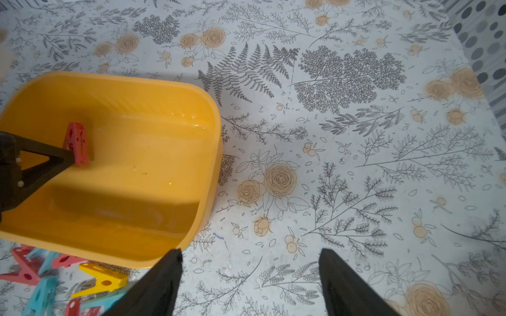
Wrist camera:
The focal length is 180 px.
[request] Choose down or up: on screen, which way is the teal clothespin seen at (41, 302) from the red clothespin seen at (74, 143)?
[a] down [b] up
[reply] [a]
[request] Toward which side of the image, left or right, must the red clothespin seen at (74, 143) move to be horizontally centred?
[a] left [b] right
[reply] [b]
